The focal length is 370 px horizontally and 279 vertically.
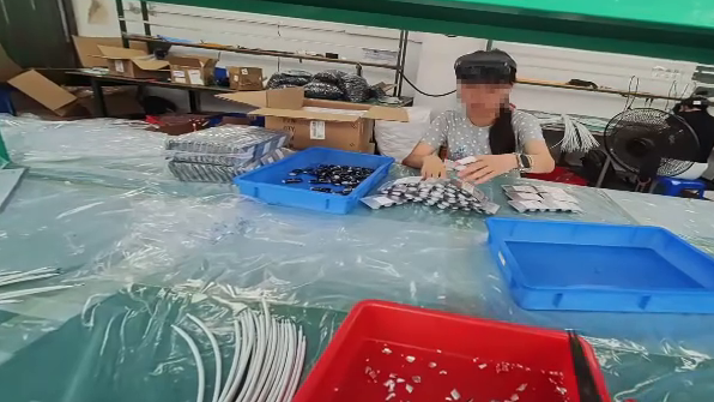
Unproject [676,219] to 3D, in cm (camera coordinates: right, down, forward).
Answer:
(80.5, 7.0, 80.7)

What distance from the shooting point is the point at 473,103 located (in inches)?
42.23

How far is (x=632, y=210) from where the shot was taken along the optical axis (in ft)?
2.752

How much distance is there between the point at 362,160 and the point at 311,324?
687 millimetres

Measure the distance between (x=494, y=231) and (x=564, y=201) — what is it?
365mm

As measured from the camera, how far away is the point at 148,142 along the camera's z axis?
1189 mm

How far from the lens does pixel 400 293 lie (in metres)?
0.523

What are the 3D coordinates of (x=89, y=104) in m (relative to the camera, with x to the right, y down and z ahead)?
(-2.160, -1.096, 3.600)

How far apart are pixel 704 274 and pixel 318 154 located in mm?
941

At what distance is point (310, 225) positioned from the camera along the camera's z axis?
744 mm

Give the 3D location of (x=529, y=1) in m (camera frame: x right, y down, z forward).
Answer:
(0.137, -0.213, 0.259)

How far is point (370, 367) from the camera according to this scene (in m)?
0.407

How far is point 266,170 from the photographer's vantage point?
0.954 meters

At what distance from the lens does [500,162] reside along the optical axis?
2.496 feet

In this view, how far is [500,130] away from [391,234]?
0.696 metres

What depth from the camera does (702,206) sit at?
92.1 cm
